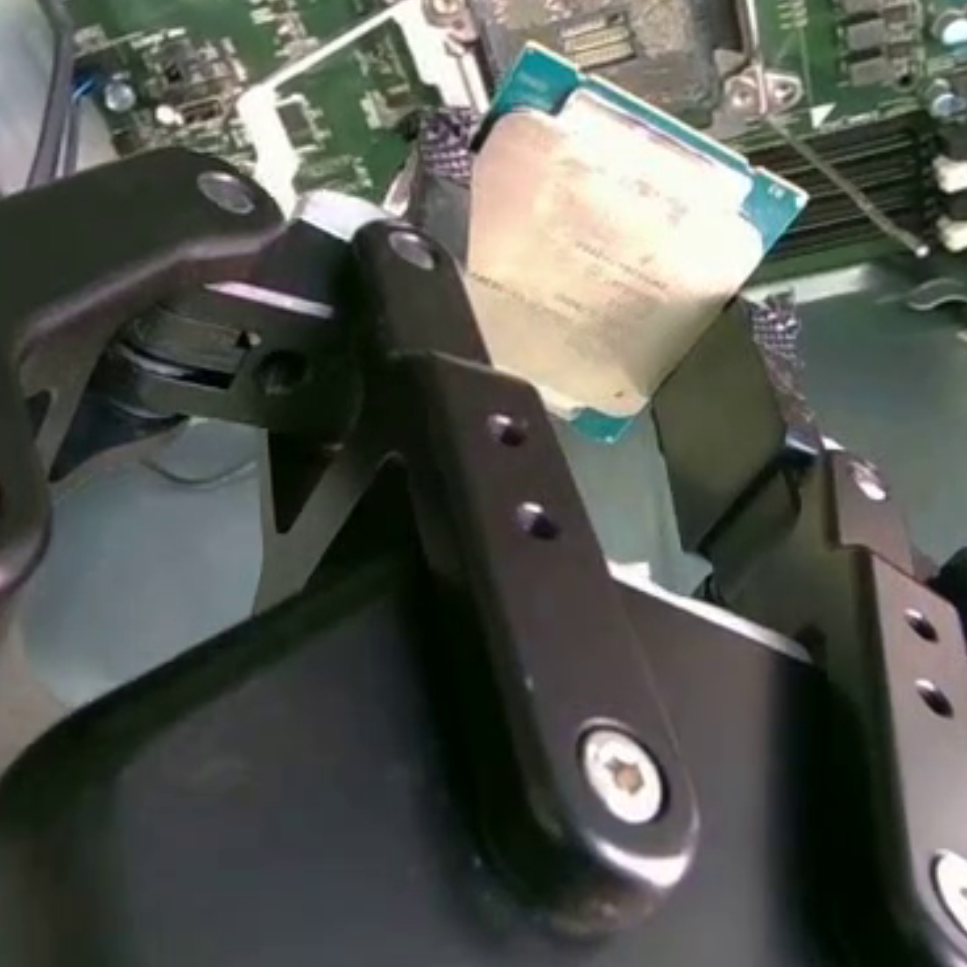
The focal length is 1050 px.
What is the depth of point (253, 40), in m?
0.286
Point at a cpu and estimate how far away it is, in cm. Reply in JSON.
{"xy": [618, 250], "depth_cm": 14.6}
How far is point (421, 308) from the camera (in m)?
0.102
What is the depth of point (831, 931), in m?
0.068
